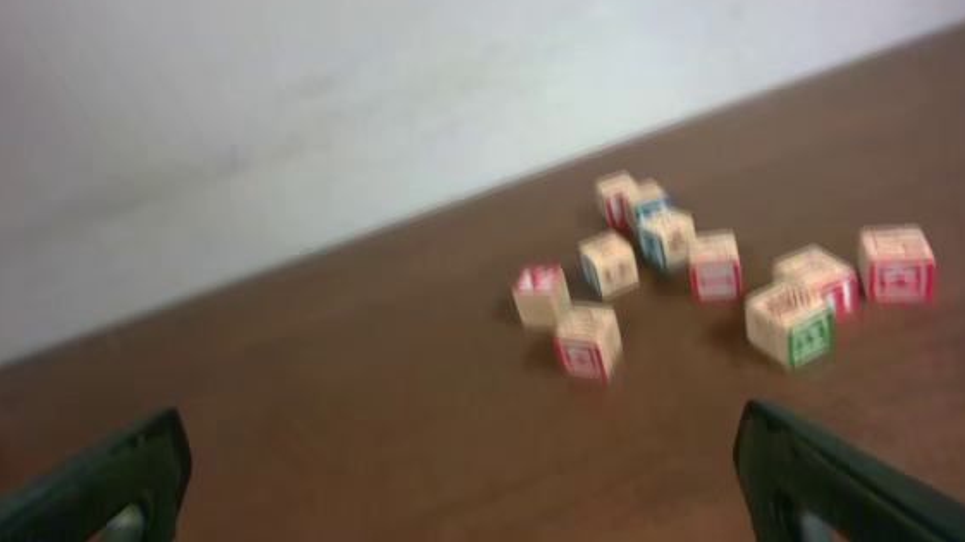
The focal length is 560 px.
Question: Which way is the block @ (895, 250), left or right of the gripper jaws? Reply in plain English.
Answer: Horizontally, the block @ (895, 250) is offset from the gripper to the right.

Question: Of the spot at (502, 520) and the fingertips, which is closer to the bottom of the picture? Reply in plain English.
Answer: The spot at (502, 520) is nearer the bottom of the picture than the fingertips.

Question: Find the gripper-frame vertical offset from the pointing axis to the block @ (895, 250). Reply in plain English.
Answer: The gripper's vertical error to the block @ (895, 250), expressed in its own frame, is 7.6 centimetres down.

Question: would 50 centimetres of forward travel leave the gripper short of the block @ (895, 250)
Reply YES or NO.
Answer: NO

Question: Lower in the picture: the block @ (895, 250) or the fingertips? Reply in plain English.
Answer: In the picture, the fingertips appear lower than the block @ (895, 250).

